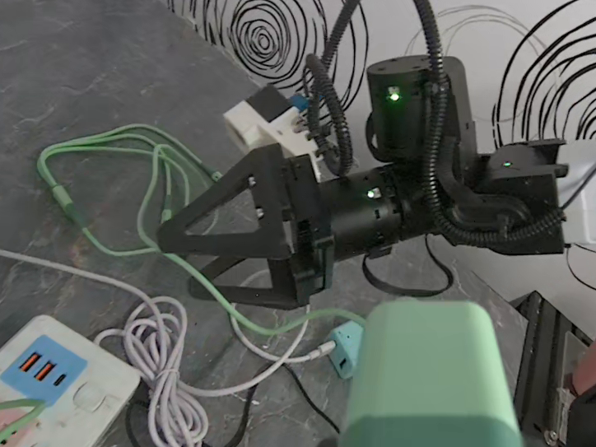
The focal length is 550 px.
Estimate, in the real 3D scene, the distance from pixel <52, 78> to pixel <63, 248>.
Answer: 19.4 cm or so.
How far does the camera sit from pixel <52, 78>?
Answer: It's 60.6 cm away.
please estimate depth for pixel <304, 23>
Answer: It's about 75.9 cm away.
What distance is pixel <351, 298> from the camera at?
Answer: 59.8 cm, roughly.
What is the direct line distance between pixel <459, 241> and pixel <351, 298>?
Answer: Estimated: 23.2 cm.
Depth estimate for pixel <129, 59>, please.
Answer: About 67.5 cm.
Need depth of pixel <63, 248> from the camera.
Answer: It's roughly 50.0 cm from the lens.
